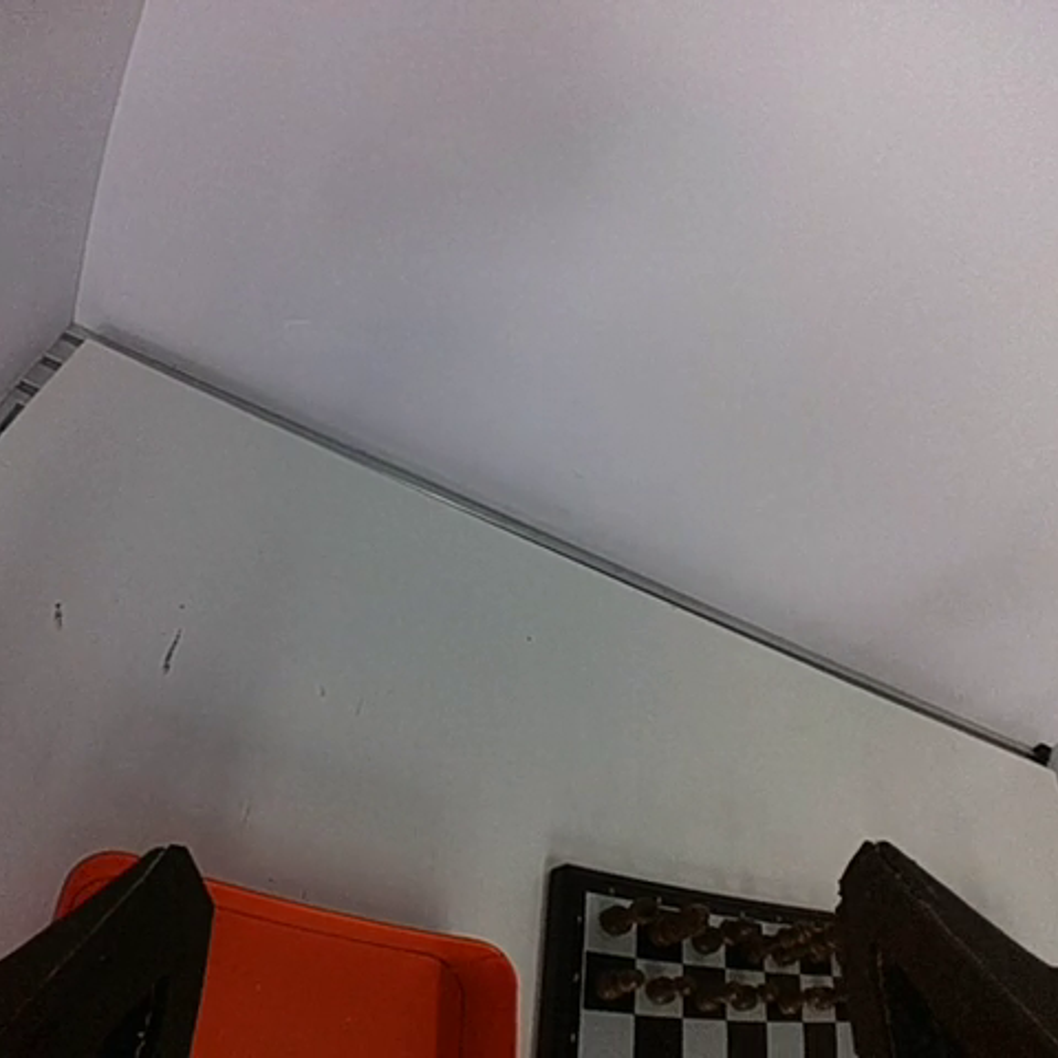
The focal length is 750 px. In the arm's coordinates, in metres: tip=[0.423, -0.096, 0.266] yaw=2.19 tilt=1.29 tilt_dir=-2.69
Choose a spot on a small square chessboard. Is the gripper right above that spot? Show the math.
Small square chessboard: at (578, 1023)
Where the gripper would land: (210, 1024)
Offset right in the image ≈ 0.171 m
Offset up in the image ≈ 0.021 m
Image right, in the arm's axes = (cos(yaw), sin(yaw)) = (cos(2.19), sin(2.19)) = (-0.580, 0.814)
Image up, in the arm's axes = (-sin(yaw), cos(yaw)) = (-0.814, -0.580)
Move = offset right × image right + offset up × image up = 0.171 × (-0.580, 0.814) + 0.021 × (-0.814, -0.580) = (-0.116, 0.127) m
Target = tip + move = (0.423, -0.096) + (-0.116, 0.127) = (0.307, 0.031) m
Length of the move = √((-0.116)² + 0.127²) = 0.172 m
Lined up (within 0.02 m)? 0.172 ≥ 0.02, so no
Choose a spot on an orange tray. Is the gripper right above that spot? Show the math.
Orange tray: at (305, 979)
Where the gripper would land: (210, 1024)
Offset right in the image ≈ 0.039 m
Offset up in the image ≈ 0.029 m
Image right, in the arm's axes = (cos(yaw), sin(yaw)) = (cos(2.19), sin(2.19)) = (-0.580, 0.814)
Image up, in the arm's axes = (-sin(yaw), cos(yaw)) = (-0.814, -0.580)
Move = offset right × image right + offset up × image up = 0.039 × (-0.580, 0.814) + 0.029 × (-0.814, -0.580) = (-0.046, 0.015) m
Target = tip + move = (0.423, -0.096) + (-0.046, 0.015) = (0.377, -0.081) m
Length of the move = √((-0.046)² + 0.015²) = 0.048 m
Lined up (within 0.02 m)? 0.048 ≥ 0.02, so no
